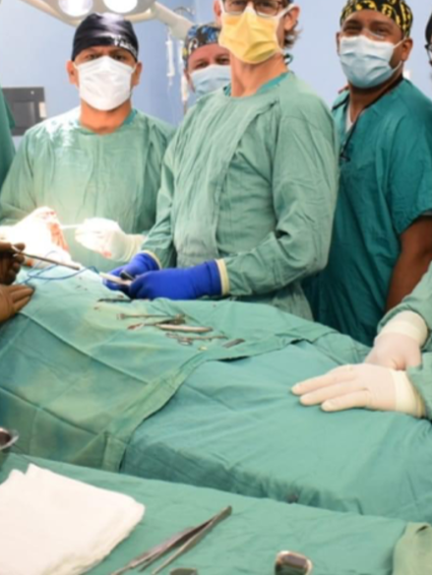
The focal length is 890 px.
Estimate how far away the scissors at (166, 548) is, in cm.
95.0
